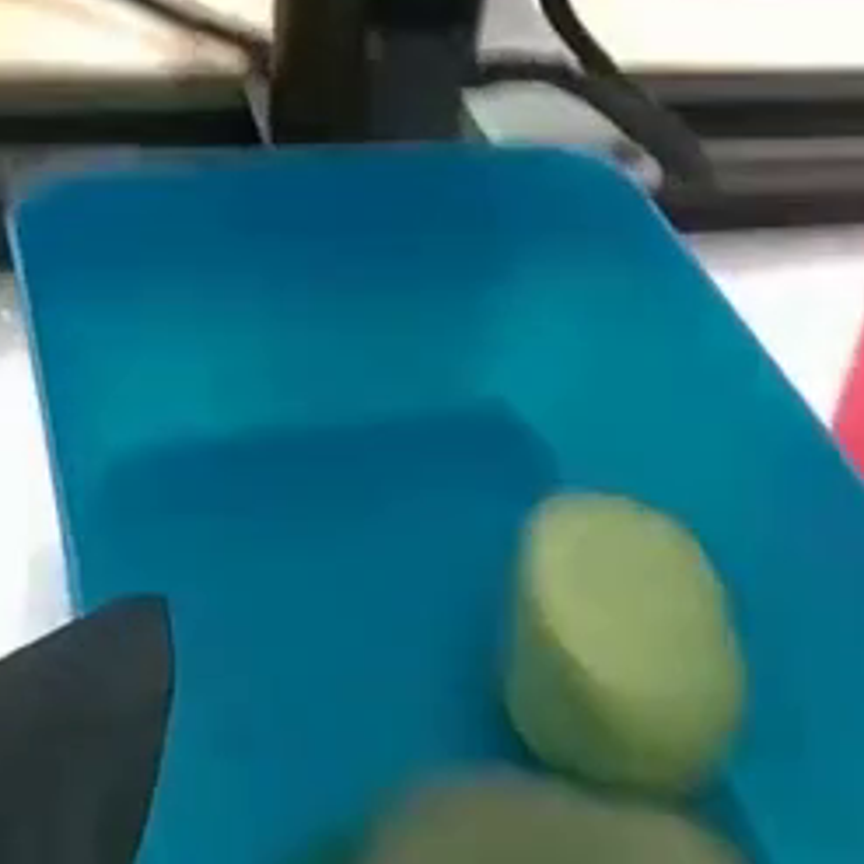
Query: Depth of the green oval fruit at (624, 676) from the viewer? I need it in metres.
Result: Its depth is about 0.17 metres.
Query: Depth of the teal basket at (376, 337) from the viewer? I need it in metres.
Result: Its depth is about 0.25 metres.
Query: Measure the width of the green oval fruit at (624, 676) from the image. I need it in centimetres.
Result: Something like 4 centimetres.
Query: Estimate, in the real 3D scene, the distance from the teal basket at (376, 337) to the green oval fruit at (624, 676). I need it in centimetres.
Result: Around 11 centimetres, point to point.
